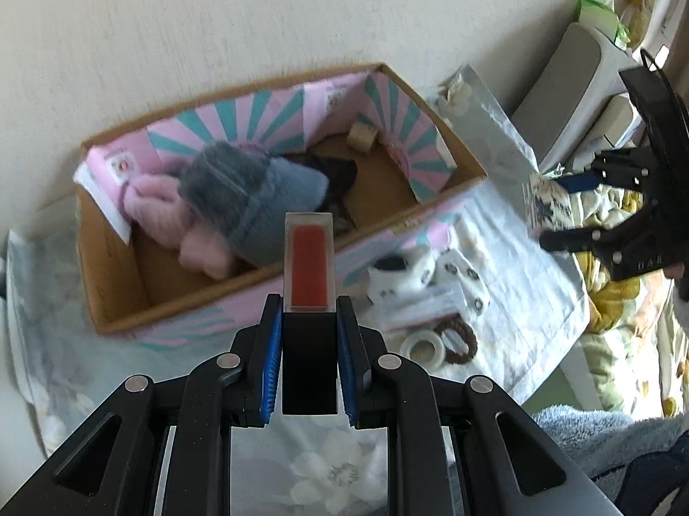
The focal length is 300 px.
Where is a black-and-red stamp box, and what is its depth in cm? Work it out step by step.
Pixel: (309, 271)
Endpoints: (283, 313), (336, 314)
Size in the image = √((336 − 283)² + (314 − 313)²) = 53 px
Physical size ≈ 1.9 cm
Depth = focal length × physical size ÷ size in the image = 300 × 1.9 ÷ 53 = 10.8 cm
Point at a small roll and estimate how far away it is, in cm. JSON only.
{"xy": [362, 138], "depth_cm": 32.1}
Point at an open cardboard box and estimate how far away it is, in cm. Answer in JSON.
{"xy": [122, 281], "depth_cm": 21.3}
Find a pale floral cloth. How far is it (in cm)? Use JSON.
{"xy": [334, 468], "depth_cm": 21.0}
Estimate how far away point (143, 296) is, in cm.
24.1
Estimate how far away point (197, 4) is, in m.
0.158
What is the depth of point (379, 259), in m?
0.262
